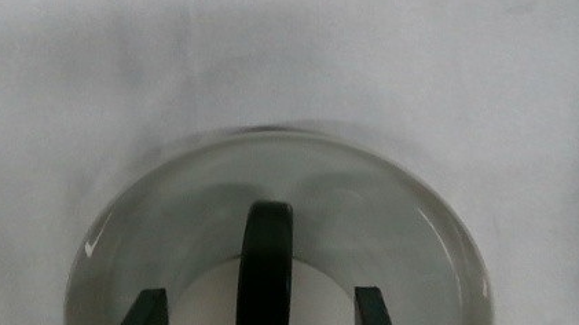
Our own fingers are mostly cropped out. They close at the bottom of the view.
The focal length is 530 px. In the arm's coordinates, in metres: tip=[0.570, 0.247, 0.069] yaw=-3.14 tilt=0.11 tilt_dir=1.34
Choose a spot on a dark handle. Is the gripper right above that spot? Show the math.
Dark handle: pixel (261, 278)
Spot straight below the gripper: (260, 311)
Offset right in the picture ≈ 0.001 m
Offset up in the picture ≈ 0.011 m
Picture right, in the arm's axes = (cos(yaw), sin(yaw)) = (cos(-3.14), sin(-3.14)) = (-1.000, -0.002)
Picture up, in the arm's axes = (-sin(yaw), cos(yaw)) = (0.002, -1.000)
Move = offset right * picture right + offset up * picture up = 0.001 * (-1.000, -0.002) + 0.011 * (0.002, -1.000) = (-0.001, -0.011) m
Target = tip + move = (0.570, 0.247) + (-0.001, -0.011) = (0.569, 0.236) m
Length of the move = sqrt((-0.001)^2 + (-0.011)^2) = 0.011 m
Lined up (within 0.02 m)? 0.011 < 0.02, so yes
